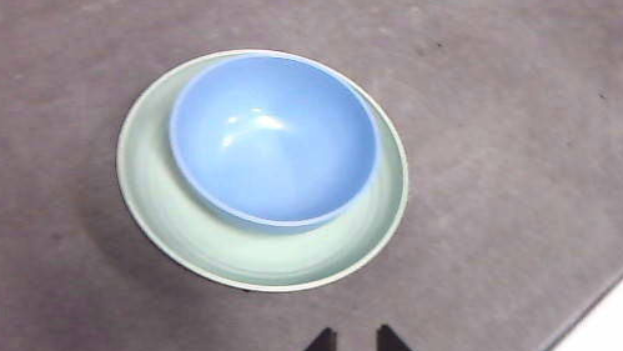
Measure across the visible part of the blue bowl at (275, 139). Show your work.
Real size ≈ 13.4 cm
Edges: (206, 70), (344, 208)
Apparent size = √((344 - 206)² + (208 - 70)²) = 195 px
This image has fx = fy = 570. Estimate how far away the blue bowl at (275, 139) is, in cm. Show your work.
Distance = focal length × real size / apparent size = 570 × 13.4 / 195 = 39.2 cm
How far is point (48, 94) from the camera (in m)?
0.414
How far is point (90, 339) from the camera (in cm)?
34.0
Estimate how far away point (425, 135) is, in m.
0.475
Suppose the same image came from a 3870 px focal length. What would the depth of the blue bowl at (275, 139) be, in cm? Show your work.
Distance = focal length × real size / apparent size = 3870 × 13.4 / 195 = 265.9 cm
